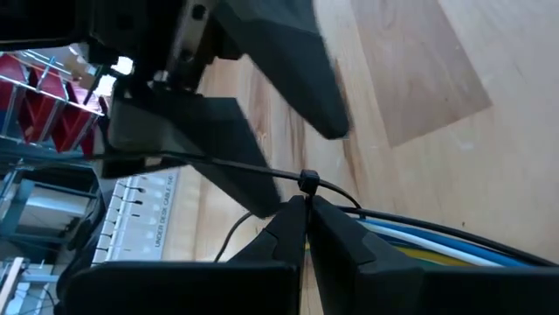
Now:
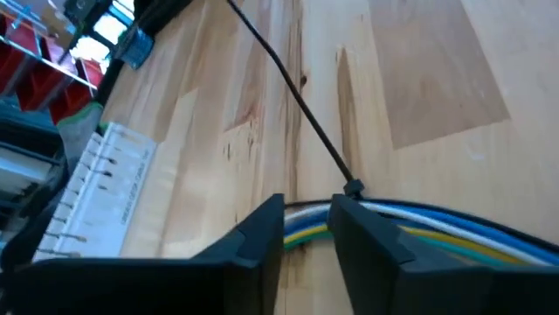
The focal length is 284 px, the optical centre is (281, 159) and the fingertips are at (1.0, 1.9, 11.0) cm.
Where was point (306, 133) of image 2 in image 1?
[311, 142]
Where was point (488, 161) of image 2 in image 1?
[475, 149]
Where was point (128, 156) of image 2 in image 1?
[155, 183]
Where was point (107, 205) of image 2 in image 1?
[142, 231]
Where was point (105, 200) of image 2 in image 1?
[139, 227]
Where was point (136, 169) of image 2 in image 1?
[163, 194]
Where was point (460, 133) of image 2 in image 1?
[448, 126]
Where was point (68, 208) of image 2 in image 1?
[108, 238]
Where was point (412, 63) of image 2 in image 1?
[399, 64]
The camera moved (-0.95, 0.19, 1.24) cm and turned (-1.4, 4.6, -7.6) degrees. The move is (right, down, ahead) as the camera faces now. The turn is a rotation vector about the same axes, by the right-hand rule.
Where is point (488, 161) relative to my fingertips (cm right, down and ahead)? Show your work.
Same point in image 1: (475, 149)
Lens distortion: small
Without the rotation = (475, 149) rotated by (1.4, -4.6, 7.6) degrees = (443, 166)
Parallax in x = 443 − 488 = -45 px
Pixels from centre = 443 − 281 = 162 px
Depth = (focal length × move right − pixels from centre × move ahead) / parallax = (284 × (-0.95) − 162 × 1.24) / (-45) = (-269.8 − 200.88) / (-45) = -470.68 / (-45) = 10.5 cm
Right of the camera = (x − centre x) × depth / focal length = (488 − 281) × 10.5 / 284 = 7.7 cm
Down from the camera = (y − centre y) × depth / focal length = (161 − 159) × 10.5 / 284 = 0.1 cm
Offset = (right, down, depth) − fingertips = (7.7, 0.1, 10.5) − (1.0, 1.9, 11.0) = (6.7, -1.8, -0.5) cm
Between the fingers? no
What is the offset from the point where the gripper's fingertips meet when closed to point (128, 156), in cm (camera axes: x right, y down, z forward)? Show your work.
Same point in image 1: (155, 183)
Lens distortion: small
Without the rotation = (155, 183) rotated by (1.4, -4.6, 7.6) degrees = (125, 158)
Parallax in x = 125 − 128 = -3 px, too small to triangulate
Depth by eye ≈ 28.0 cm
Right of the camera = (x − centre x) × depth / focal length = (128 − 281) × 28.0 / 284 = -15.1 cm
Down from the camera = (y − centre y) × depth / focal length = (156 − 159) × 28.0 / 284 = -0.3 cm
Offset = (right, down, depth) − fingertips = (-15.1, -0.3, 28.0) − (1.0, 1.9, 11.0) = (-16.1, -2.2, 17.0) cm
Between the fingers? no
